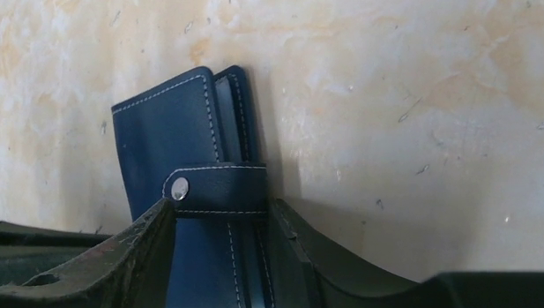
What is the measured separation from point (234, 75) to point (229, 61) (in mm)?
16

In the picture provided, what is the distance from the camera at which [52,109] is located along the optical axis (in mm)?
254

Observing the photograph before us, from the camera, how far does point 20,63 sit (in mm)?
281

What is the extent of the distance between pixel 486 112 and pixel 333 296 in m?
0.080

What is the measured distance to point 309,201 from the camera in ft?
0.480

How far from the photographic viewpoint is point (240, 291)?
14.0 cm

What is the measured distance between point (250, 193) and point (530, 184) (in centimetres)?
8.4

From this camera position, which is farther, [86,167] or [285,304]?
[86,167]

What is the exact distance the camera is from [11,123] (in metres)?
0.293

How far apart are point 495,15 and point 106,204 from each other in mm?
205

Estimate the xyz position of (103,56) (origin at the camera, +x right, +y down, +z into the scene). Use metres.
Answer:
(-0.101, -0.058, 0.218)

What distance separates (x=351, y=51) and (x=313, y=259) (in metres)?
0.079

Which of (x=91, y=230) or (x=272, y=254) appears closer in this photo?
(x=272, y=254)

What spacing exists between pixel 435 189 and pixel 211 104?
3.28 inches

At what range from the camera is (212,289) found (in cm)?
14.8

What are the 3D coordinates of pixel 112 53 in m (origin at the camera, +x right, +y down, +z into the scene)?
(-0.093, -0.059, 0.214)

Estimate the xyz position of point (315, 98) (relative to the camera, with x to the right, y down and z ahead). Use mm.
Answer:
(16, -21, 145)

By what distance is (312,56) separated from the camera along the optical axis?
0.475ft

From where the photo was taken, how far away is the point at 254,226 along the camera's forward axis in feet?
0.475

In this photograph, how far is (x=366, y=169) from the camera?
0.135 m

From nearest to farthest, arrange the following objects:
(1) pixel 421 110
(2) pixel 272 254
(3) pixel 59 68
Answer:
1. (1) pixel 421 110
2. (2) pixel 272 254
3. (3) pixel 59 68

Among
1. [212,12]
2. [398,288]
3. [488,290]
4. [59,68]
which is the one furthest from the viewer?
[59,68]
